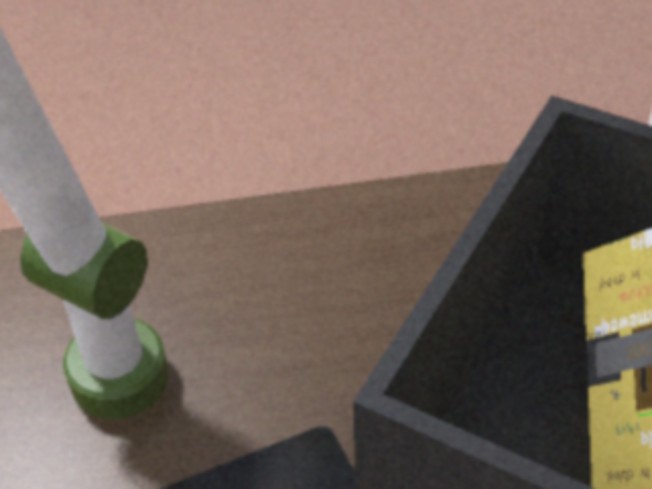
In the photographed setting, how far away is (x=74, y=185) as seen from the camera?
0.690m

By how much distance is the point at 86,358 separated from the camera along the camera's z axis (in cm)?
82.7

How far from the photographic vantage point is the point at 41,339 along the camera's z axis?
35.73 inches

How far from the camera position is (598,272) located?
0.786m

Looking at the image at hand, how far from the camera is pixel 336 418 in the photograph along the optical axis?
850 millimetres

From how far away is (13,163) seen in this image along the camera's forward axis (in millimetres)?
638

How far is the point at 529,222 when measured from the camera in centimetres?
85.7
